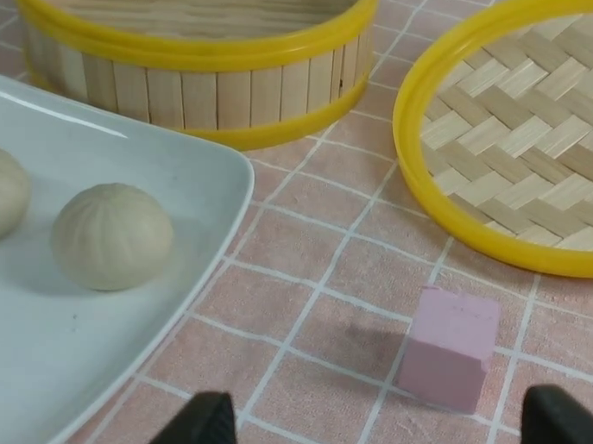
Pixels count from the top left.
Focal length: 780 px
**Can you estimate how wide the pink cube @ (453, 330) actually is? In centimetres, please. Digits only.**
3.4

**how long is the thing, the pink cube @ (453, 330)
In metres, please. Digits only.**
0.048

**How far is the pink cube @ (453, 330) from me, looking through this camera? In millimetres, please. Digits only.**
318

